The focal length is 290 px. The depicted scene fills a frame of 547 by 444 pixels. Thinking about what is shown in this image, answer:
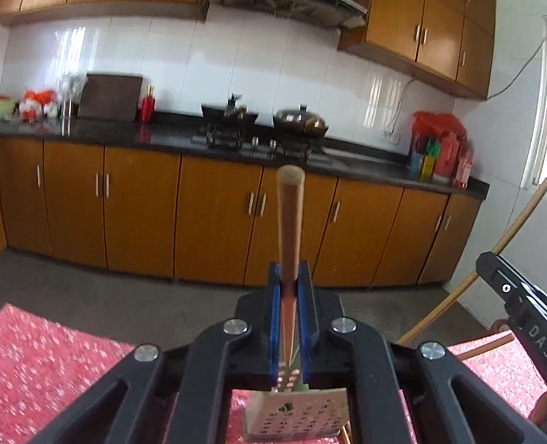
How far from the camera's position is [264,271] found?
4.891 ft

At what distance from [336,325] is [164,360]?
0.162ft

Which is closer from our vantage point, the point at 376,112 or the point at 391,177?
the point at 391,177

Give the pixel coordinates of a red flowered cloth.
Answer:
[32, 363]

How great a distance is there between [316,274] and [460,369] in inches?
60.25

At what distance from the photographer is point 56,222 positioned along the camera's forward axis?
117.9cm

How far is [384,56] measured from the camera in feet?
4.609

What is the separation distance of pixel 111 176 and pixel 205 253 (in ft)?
1.910

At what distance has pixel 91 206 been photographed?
3.876 feet

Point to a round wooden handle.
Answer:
(291, 218)

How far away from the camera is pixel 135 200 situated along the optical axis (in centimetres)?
121.1

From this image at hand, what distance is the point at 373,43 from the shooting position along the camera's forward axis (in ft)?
4.132

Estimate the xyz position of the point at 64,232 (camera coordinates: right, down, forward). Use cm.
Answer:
(-108.1, 7.6, 120.8)

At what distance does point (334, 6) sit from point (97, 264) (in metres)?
1.787

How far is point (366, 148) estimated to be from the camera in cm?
185.6

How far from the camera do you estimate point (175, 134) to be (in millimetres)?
1347

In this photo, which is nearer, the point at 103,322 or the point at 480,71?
the point at 103,322

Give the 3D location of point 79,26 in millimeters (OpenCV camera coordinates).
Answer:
(-1281, -1216, 1211)

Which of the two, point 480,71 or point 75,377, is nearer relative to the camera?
point 75,377
